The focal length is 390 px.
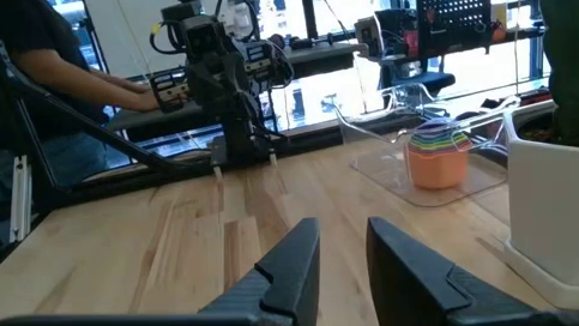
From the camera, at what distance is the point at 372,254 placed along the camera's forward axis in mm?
97

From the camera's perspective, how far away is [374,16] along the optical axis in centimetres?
286.3

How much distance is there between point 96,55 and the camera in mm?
3279

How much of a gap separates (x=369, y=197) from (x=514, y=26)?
110.33 inches

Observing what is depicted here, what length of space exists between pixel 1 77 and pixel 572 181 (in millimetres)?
778

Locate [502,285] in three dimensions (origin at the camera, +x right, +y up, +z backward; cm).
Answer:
(18.8, -10.8, -33.0)

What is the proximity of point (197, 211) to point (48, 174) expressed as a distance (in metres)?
0.32

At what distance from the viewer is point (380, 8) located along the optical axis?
3059 mm

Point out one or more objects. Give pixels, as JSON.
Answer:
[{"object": "person", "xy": [50, 58]}]

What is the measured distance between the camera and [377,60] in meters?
2.82

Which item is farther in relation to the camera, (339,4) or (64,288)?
(339,4)

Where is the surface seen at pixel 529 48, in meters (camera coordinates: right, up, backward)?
(1.929, 0.921, -3.013)

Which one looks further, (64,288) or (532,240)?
(64,288)

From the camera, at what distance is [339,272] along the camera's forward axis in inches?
15.54

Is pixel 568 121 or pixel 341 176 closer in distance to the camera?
pixel 568 121

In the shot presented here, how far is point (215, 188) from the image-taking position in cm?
68.3

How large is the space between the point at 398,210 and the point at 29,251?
53.2cm

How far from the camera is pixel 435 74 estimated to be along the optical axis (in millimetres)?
3147
